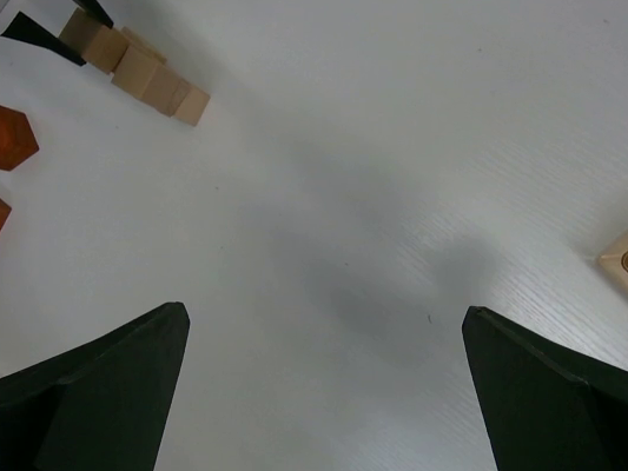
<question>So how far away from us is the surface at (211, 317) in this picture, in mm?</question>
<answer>391 mm.</answer>
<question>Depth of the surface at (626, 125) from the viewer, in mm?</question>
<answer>309 mm.</answer>
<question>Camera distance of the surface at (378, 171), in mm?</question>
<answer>357 mm.</answer>
